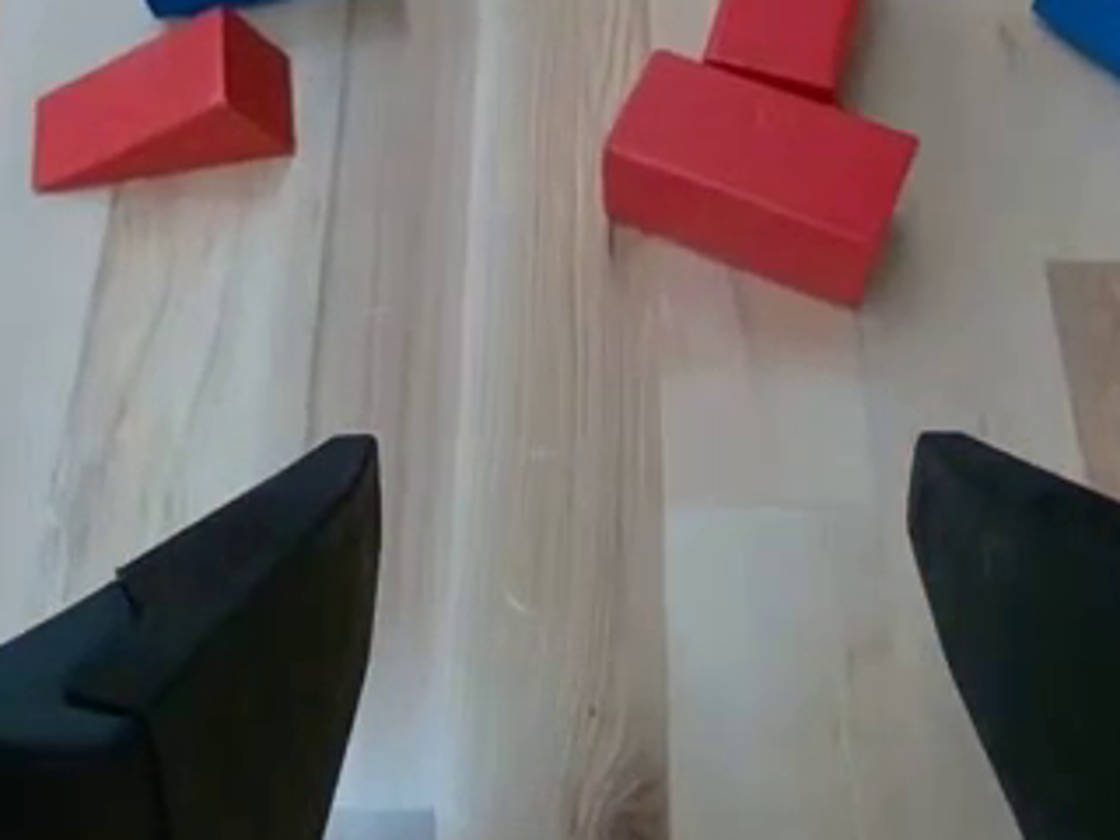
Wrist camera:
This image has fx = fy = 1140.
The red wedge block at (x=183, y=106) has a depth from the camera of 0.261 m.
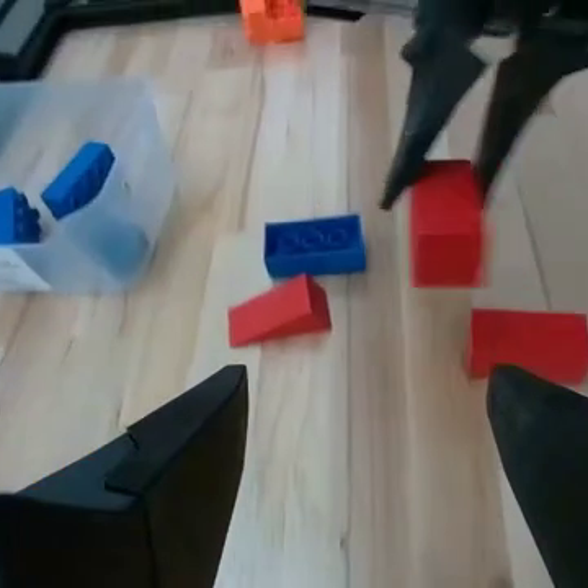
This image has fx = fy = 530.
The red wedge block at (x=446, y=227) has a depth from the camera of 0.217 m.
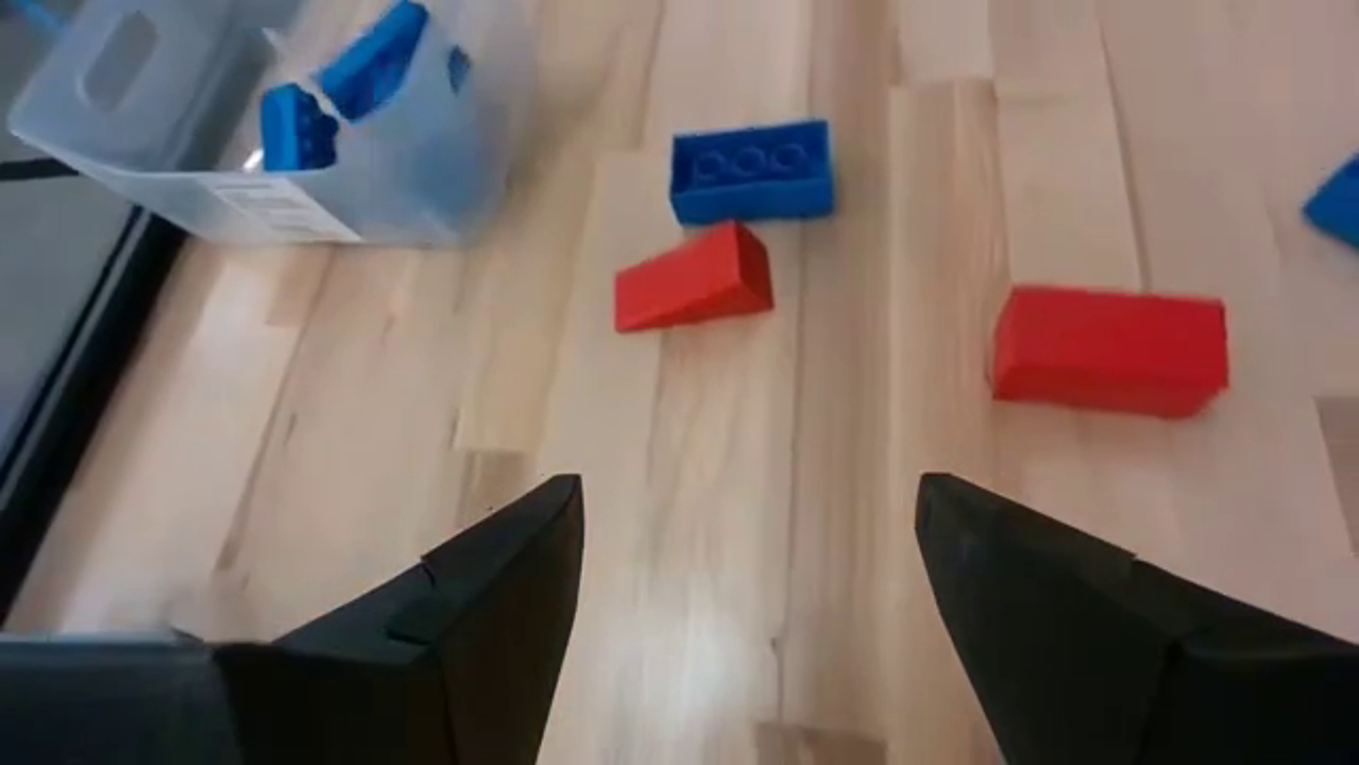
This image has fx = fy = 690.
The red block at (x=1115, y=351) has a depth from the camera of 0.207 m.
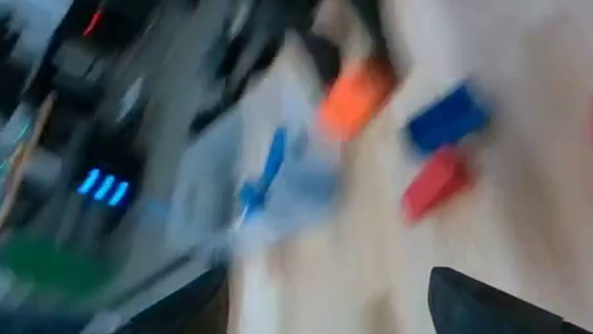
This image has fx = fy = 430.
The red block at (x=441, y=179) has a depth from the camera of 0.319 m.
